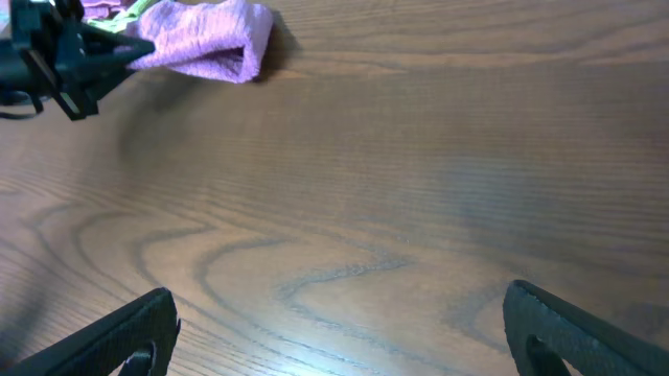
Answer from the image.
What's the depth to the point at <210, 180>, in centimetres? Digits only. 36.7
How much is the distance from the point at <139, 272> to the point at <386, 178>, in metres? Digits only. 0.274
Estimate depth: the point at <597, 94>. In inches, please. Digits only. 10.1
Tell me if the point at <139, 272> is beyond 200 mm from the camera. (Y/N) Y
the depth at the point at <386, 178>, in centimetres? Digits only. 29.4
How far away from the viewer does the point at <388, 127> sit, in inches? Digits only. 12.3
